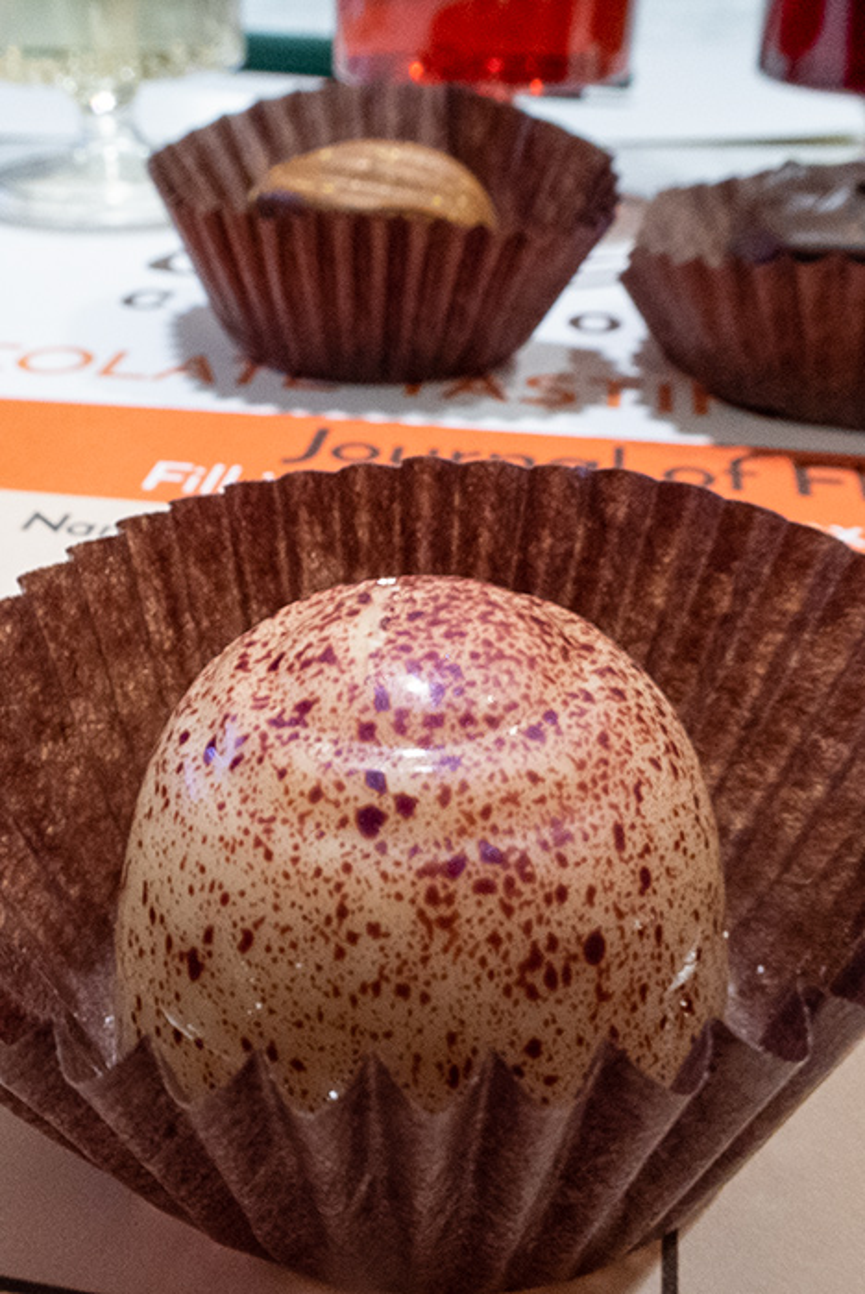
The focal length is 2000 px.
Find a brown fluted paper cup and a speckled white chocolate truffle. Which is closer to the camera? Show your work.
Brown fluted paper cup: at (387, 259), depth ≈ 18.2 cm
Speckled white chocolate truffle: at (422, 854), depth ≈ 11.2 cm
Compare the depths: 11.2 < 18.2
Closer: speckled white chocolate truffle
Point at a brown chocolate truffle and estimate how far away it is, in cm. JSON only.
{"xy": [377, 183], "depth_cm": 18.9}
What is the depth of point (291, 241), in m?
0.181
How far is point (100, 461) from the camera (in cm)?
17.6
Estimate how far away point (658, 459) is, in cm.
18.0
